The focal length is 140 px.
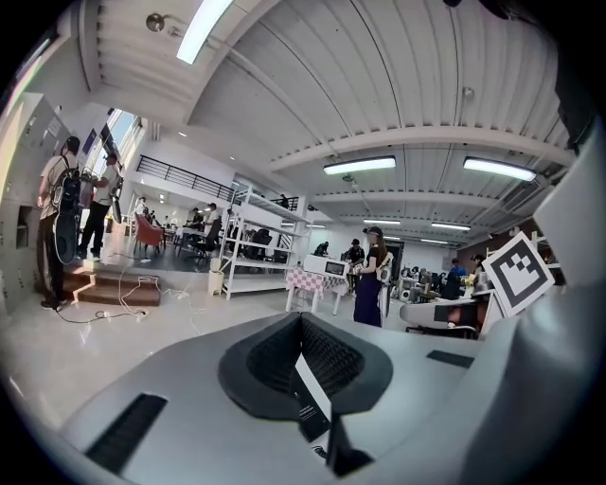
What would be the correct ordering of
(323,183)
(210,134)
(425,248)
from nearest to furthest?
(210,134)
(323,183)
(425,248)

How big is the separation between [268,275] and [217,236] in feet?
5.311

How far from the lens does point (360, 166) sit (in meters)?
1.927

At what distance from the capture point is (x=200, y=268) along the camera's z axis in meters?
2.479

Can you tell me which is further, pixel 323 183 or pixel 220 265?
pixel 323 183

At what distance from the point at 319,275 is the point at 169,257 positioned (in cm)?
326.7

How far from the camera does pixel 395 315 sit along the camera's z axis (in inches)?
102.40

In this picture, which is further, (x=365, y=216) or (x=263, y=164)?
(x=365, y=216)

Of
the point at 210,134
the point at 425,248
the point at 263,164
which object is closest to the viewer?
the point at 210,134

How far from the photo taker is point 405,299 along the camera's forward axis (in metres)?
3.696

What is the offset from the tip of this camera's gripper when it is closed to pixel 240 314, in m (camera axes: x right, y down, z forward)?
(-0.818, 0.930, 1.678)

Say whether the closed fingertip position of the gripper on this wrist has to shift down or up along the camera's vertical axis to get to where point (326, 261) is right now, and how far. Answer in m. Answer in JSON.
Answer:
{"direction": "down", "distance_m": 0.201}

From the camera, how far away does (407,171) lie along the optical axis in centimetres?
215.0

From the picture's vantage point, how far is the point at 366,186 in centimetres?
311.3

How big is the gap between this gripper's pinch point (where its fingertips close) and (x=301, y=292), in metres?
3.509

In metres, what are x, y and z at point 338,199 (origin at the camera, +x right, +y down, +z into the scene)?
(1.123, -1.263, 3.811)

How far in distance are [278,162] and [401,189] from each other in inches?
113.26

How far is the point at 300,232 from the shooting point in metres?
4.043

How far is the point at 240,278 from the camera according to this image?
9.099ft

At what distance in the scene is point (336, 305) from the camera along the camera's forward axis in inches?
94.87

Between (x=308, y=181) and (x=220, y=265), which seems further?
(x=308, y=181)

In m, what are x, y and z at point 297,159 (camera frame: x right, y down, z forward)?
(-0.011, -1.575, 2.416)

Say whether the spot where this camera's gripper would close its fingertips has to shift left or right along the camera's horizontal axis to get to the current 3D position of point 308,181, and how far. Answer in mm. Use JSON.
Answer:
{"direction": "right", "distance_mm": 248}

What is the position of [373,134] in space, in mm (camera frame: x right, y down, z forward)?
(1033, -1508, 1545)

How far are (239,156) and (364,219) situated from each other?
13.602 ft

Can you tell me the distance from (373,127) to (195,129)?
110.46 inches

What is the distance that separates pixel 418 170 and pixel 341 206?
270.4cm
